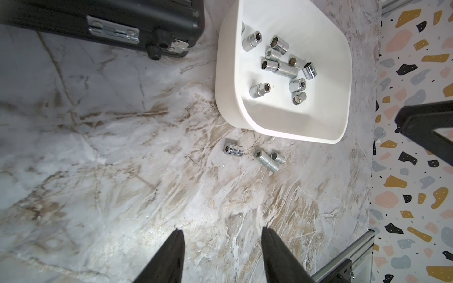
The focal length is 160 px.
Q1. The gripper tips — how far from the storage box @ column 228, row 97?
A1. 4.8 in

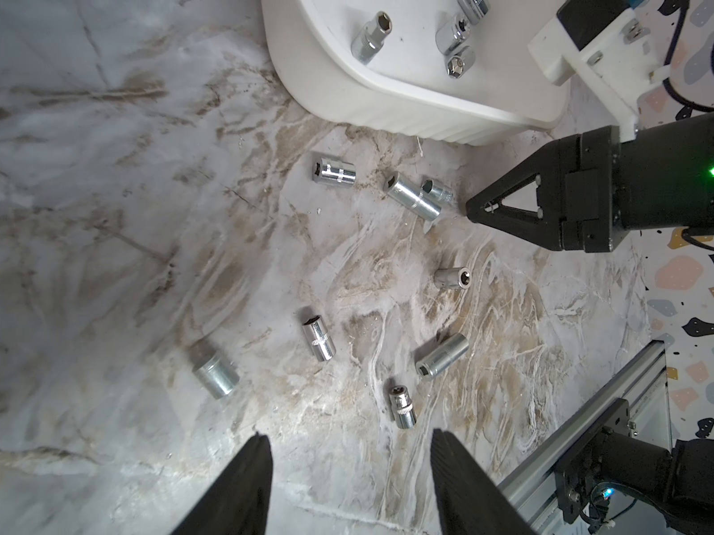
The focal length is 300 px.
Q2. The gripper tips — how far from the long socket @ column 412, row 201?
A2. 6.9 in

